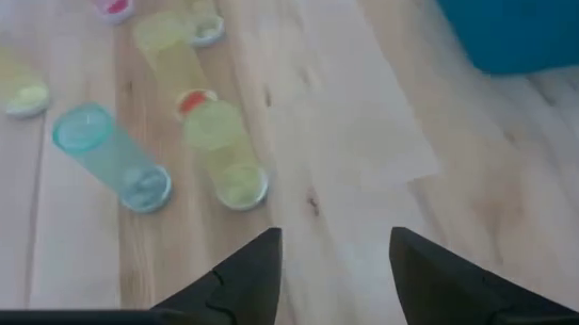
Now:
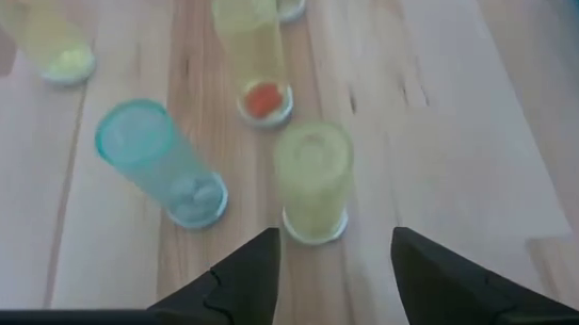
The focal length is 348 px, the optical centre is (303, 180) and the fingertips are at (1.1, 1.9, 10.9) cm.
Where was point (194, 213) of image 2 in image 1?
[145, 199]
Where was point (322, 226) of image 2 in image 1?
[248, 194]
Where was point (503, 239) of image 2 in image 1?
[391, 184]
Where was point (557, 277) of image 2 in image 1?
[433, 206]
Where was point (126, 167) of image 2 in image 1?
[78, 153]
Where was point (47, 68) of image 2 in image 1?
[9, 104]
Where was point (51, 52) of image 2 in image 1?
[11, 90]
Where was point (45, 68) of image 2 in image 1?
[7, 104]
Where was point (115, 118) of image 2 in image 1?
[69, 118]
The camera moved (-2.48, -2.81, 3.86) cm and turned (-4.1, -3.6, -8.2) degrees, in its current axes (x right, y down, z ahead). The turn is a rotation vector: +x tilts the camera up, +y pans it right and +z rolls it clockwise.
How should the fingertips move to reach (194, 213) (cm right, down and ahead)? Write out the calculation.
Same point in image 1: (145, 199)
Lens distortion: small
Without the rotation = (145, 199) rotated by (4.1, 3.6, 8.2) degrees = (171, 153)
Disparity in y = 153 − 213 = -60 px
Pixels from centre = 153 − 180 = -27 px
Depth = (focal length × move down − pixels from centre × move ahead) / disparity = (348 × (-2.81) − (-27) × 3.86) / (-60) = (-977.88 − (-104.22)) / (-60) = -873.66 / (-60) = 14.6 cm
Right of the camera = (x − centre x) × depth / focal length = (194 − 303) × 14.6 / 348 = -4.6 cm
Down from the camera = (y − centre y) × depth / focal length = (213 − 180) × 14.6 / 348 = 1.4 cm
Offset = (right, down, depth) − fingertips = (-4.6, 1.4, 14.6) − (1.1, 1.9, 10.9) = (-5.7, -0.5, 3.7) cm
Would the fingertips close on that exact spot? no
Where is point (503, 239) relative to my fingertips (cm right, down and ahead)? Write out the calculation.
Same point in image 1: (391, 184)
Lens distortion: small
Without the rotation = (391, 184) rotated by (4.1, 3.6, 8.2) degrees = (415, 173)
Disparity in x = 415 − 503 = -88 px
Pixels from centre = 415 − 303 = 112 px
Depth = (focal length × move right − pixels from centre × move ahead) / disparity = (348 × (-2.48) − 112 × 3.86) / (-88) = (-863.04 − 432.32) / (-88) = -1295.36 / (-88) = 14.7 cm
Right of the camera = (x − centre x) × depth / focal length = (503 − 303) × 14.7 / 348 = 8.4 cm
Down from the camera = (y − centre y) × depth / focal length = (239 − 180) × 14.7 / 348 = 2.5 cm
Offset = (right, down, depth) − fingertips = (8.4, 2.5, 14.7) − (1.1, 1.9, 10.9) = (7.3, 0.6, 3.8) cm
Would the fingertips close on that exact spot? no
